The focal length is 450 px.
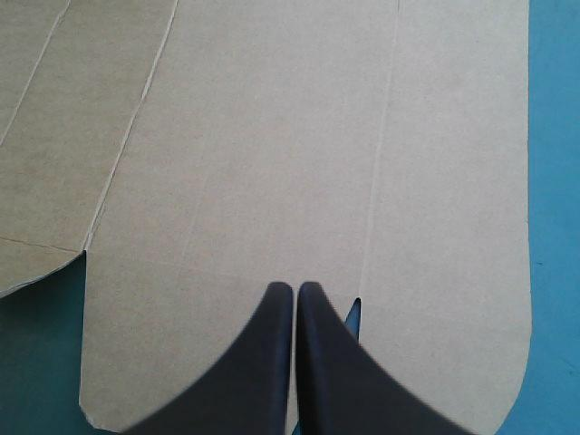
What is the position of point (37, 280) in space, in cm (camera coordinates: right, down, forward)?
(-16.3, 5.5, 29.4)

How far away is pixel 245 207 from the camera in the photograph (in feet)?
1.01

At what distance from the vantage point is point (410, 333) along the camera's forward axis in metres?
0.27

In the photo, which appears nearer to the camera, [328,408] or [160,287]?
[328,408]

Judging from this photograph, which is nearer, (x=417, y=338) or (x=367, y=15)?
(x=417, y=338)

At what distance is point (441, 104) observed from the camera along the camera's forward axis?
0.33 meters

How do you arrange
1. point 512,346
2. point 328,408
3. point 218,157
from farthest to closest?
1. point 218,157
2. point 512,346
3. point 328,408

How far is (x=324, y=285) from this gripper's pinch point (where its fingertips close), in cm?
16.7

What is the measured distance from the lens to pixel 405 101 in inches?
13.07

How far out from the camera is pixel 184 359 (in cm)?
27.4

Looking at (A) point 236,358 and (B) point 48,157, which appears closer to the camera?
(A) point 236,358

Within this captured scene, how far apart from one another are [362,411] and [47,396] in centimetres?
27.2

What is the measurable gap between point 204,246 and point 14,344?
130 millimetres

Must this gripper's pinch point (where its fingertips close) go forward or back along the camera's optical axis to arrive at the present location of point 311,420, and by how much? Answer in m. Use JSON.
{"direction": "back", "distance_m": 0.052}

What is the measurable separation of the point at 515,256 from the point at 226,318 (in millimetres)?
187

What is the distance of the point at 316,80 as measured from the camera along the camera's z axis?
343mm

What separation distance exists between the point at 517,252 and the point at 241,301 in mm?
178

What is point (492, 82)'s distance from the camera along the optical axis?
13.12 inches

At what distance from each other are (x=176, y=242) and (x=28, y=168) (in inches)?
5.00

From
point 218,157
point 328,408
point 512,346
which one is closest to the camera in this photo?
point 328,408

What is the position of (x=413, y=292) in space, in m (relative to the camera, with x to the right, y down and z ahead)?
(0.078, 0.060, 0.281)

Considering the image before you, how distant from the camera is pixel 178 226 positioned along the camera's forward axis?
30.5cm

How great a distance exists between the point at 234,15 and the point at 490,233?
25.7cm

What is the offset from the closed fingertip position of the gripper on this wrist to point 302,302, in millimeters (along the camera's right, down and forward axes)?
(2, -7, -18)

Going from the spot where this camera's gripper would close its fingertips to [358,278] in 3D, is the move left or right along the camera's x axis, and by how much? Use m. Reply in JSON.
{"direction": "right", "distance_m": 0.043}

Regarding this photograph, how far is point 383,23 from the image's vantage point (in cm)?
35.8

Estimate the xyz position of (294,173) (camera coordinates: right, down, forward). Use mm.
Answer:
(4, -16, 315)
